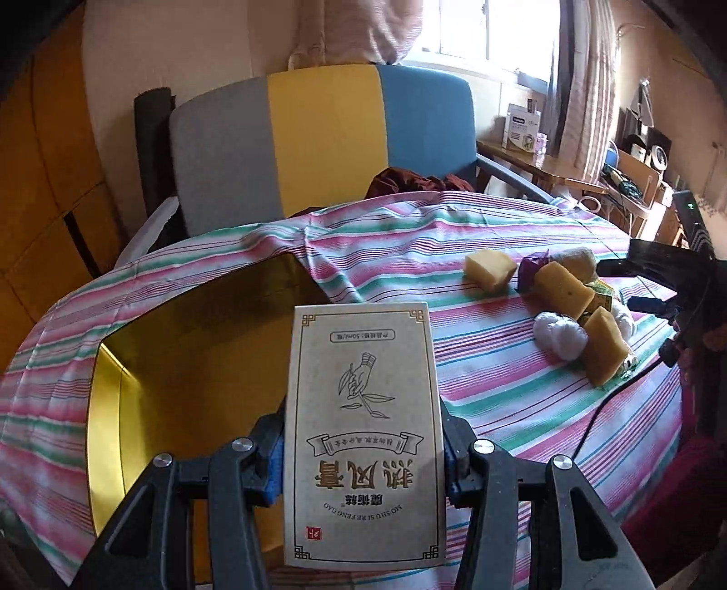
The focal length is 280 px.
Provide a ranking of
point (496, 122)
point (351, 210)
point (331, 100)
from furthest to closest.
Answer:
point (496, 122) > point (331, 100) > point (351, 210)

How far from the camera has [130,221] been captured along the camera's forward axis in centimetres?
95.8

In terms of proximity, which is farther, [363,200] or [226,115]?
[226,115]

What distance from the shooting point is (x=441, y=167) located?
0.897 metres

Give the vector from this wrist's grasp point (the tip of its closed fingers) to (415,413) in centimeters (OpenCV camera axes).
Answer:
(1.9, -0.1, -3.8)

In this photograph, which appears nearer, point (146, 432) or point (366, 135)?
point (146, 432)

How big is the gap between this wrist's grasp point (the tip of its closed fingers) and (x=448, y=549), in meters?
0.149

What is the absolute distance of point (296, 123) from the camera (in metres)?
0.729

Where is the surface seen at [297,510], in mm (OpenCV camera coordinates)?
(-21, 64, 75)

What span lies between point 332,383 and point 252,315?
9.69 inches

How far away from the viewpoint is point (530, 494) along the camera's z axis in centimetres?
6.2

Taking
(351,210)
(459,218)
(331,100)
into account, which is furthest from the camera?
(331,100)

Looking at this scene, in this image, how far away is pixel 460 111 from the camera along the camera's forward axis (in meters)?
0.790

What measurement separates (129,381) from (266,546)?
253 millimetres

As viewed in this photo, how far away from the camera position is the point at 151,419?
21.7 cm

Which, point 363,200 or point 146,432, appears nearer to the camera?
point 146,432

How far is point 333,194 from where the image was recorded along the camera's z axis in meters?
0.892

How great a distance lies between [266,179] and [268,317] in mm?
716

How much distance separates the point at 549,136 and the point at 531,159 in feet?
1.778

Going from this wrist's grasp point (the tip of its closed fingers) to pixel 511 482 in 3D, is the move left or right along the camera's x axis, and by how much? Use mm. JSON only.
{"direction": "right", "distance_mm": 41}

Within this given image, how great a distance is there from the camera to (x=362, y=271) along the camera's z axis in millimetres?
364

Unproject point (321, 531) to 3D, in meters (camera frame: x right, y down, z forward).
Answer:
(-0.013, 0.070, 0.071)

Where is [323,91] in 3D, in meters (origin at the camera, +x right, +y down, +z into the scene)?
(-0.124, -0.744, 0.689)

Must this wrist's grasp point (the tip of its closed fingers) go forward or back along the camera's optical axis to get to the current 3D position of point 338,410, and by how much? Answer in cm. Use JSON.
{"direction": "back", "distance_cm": 3.7}

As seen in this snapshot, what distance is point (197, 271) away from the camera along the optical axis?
39.0cm

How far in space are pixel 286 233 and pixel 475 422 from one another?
0.377 m
